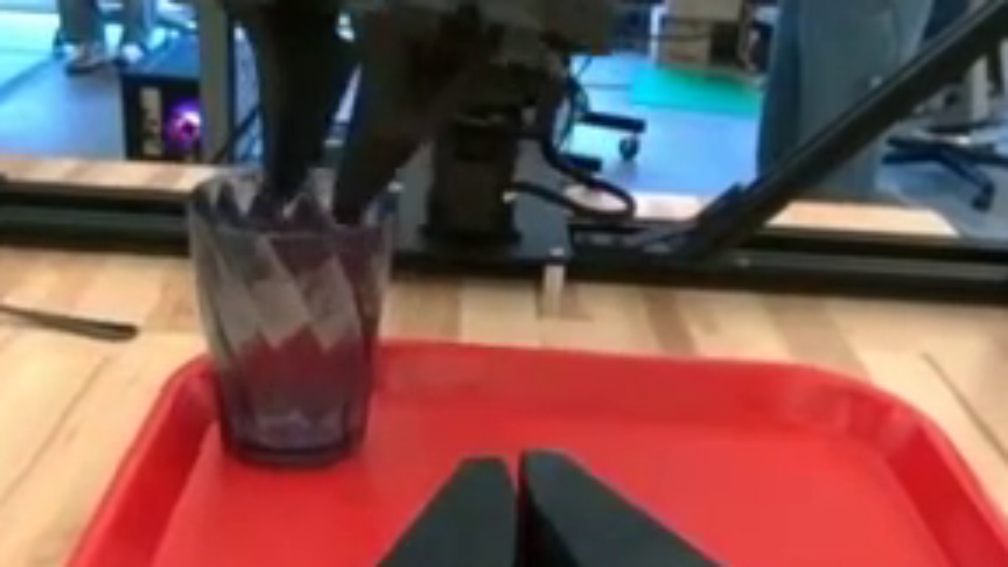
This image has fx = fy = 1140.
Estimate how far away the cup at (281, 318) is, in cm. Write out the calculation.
Actual span ~ 7.5 cm
Opposite edges: (202, 311), (379, 328)
Span in the image = sqrt((379 - 202)**2 + (328 - 311)**2) = 178 px
Distance from the camera = focal length * actual span / span in the image = 1140 * 7.5 / 178 = 48.0 cm
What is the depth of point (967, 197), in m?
3.429
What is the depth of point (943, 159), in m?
3.512
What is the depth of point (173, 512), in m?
0.463
